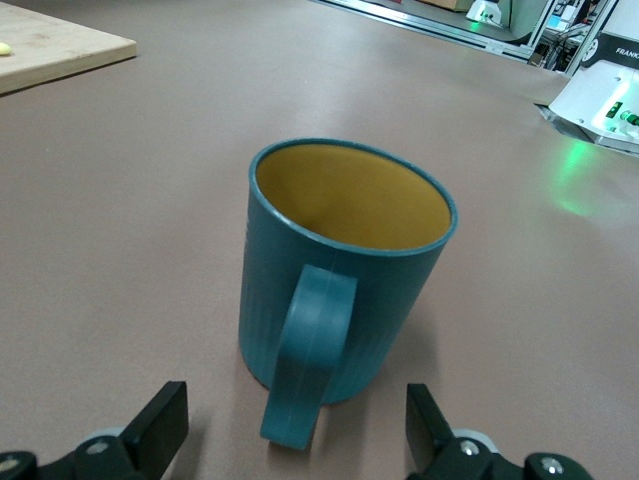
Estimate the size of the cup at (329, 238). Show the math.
True span ≈ 11.7 cm
Endpoints: (255, 376), (378, 150)
Apparent span = √((378 − 255)² + (376 − 150)²) = 257 px
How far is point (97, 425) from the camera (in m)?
0.15
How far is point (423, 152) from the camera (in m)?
0.45
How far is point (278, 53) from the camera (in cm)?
67.8
